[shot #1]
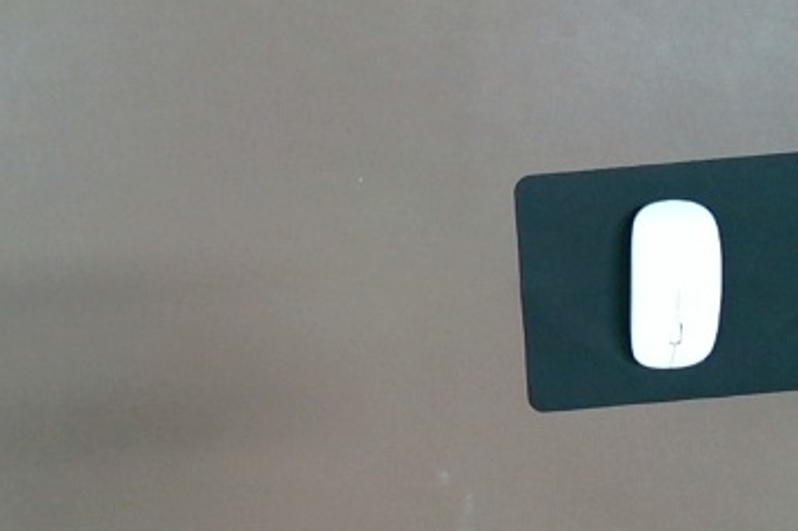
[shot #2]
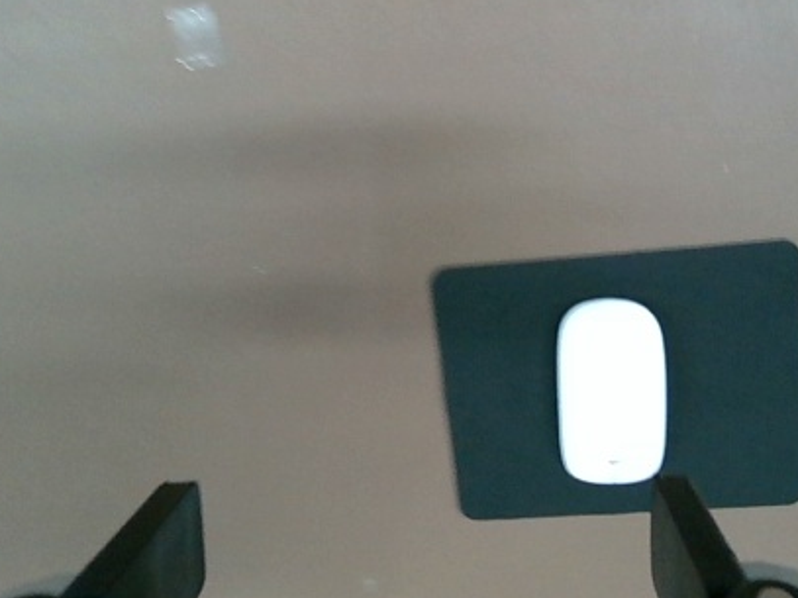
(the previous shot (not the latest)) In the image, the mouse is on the right.
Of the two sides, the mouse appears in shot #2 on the right.
